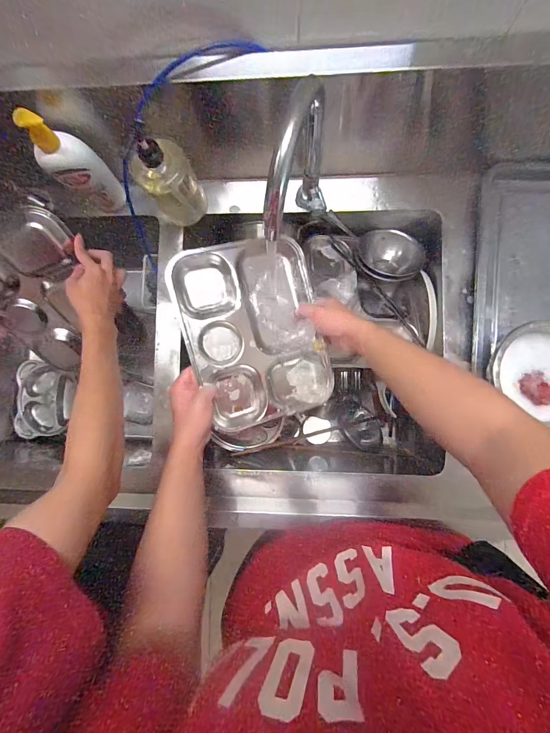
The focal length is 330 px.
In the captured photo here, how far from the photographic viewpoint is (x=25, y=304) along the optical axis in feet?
2.019

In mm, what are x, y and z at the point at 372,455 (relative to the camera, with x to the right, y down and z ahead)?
(245, 222, 814)

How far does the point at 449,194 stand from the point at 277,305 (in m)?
0.394

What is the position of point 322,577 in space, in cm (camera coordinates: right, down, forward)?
(4.8, 21.6, 33.2)

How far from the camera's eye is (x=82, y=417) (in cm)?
38.4

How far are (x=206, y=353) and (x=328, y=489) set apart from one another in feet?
1.114

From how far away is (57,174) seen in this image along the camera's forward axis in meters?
0.546

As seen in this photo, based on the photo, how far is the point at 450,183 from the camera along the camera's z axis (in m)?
0.624

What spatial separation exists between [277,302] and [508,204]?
0.465 meters

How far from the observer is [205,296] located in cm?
52.4

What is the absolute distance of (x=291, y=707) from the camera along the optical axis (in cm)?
21.4

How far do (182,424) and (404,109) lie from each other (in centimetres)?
77.7

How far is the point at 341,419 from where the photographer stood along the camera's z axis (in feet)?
2.718

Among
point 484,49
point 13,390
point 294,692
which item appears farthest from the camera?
point 13,390

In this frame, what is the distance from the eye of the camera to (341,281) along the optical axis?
670 mm

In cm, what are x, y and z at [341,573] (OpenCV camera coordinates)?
(6.6, 20.5, 32.2)

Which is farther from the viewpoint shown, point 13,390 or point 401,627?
point 13,390

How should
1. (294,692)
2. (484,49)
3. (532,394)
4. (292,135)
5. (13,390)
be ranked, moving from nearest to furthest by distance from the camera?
(294,692) → (292,135) → (532,394) → (484,49) → (13,390)

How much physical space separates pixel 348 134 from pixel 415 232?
11.53 inches

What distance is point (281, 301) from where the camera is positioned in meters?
0.576

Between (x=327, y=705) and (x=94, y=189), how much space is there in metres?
0.759

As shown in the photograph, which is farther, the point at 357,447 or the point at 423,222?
the point at 357,447

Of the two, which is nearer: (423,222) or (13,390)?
(423,222)
